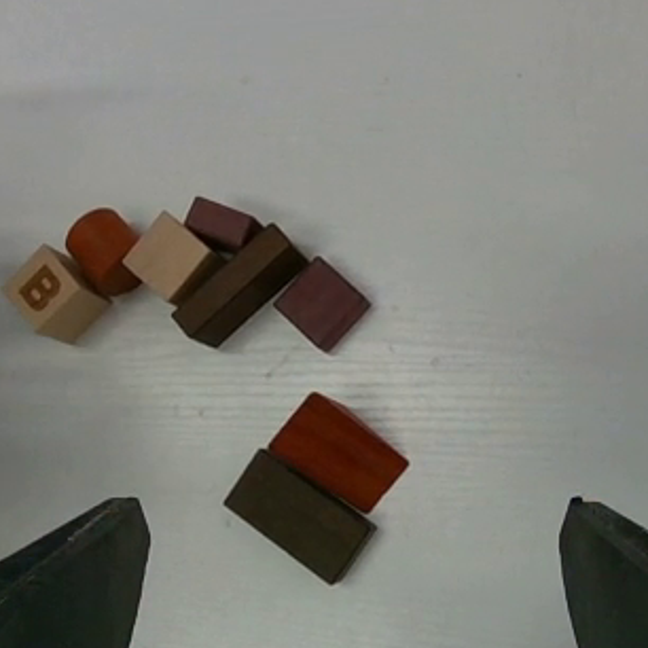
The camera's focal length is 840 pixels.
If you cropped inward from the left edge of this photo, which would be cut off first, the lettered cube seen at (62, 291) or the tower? the lettered cube
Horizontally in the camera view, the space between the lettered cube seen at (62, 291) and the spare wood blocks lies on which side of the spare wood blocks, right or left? left
